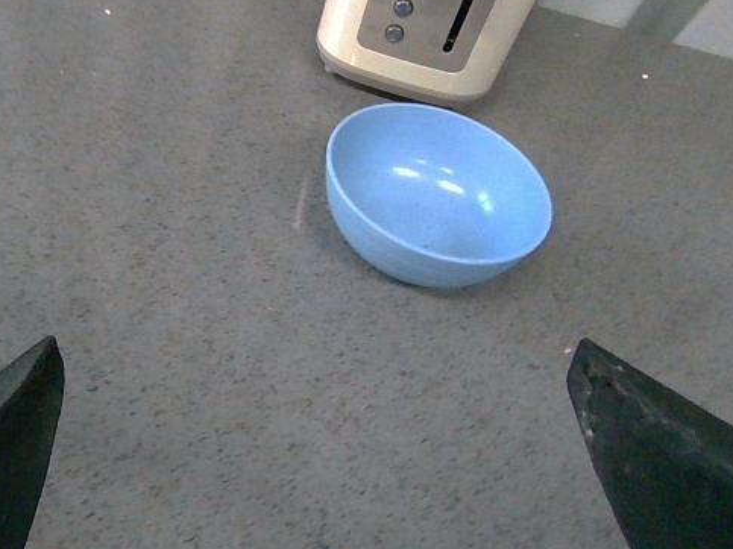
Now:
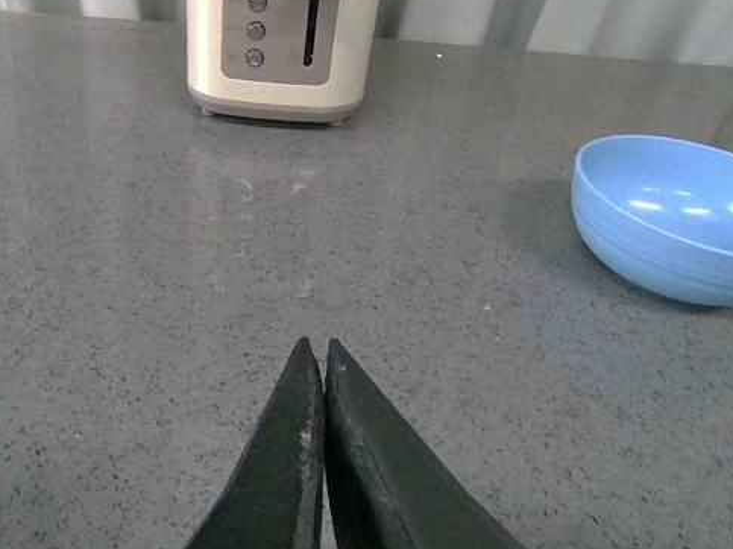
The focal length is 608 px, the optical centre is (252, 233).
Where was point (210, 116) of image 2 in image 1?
[332, 74]
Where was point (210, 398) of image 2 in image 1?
[305, 392]
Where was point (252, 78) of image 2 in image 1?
[386, 52]
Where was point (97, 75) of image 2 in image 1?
[224, 0]
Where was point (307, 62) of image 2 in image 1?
[446, 49]
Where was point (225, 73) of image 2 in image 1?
[359, 41]
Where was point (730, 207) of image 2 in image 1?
out of view
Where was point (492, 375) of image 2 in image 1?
[560, 423]
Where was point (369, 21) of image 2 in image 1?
[522, 18]
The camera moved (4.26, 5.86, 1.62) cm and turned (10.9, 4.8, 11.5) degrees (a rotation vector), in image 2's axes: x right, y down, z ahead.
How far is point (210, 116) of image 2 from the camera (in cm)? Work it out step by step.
Match in image 1: (332, 74)
Lens distortion: small
With the camera's turn undone = (332, 74) rotated by (-10.9, -4.8, -11.5) degrees = (258, 186)
Parallax in y = 186 - 116 = 70 px
Pixels from centre = 186 - 233 = -47 px
Depth = (focal length × move down - pixels from centre × move ahead) / parallax = (608 × 5.86 - (-47) × 1.62) / 70 = (3562.88 - (-76.14)) / 70 = 3639.02 / 70 = 52.0 cm
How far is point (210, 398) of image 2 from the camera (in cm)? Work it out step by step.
Match in image 1: (305, 392)
Lens distortion: small
With the camera's turn undone = (305, 392) rotated by (-10.9, -4.8, -11.5) degrees = (301, 512)
Parallax in y = 512 - 398 = 114 px
Pixels from centre = 512 - 233 = 279 px
Depth = (focal length × move down - pixels from centre × move ahead) / parallax = (608 × 5.86 - 279 × 1.62) / 114 = (3562.88 - 451.98) / 114 = 3110.9 / 114 = 27.3 cm
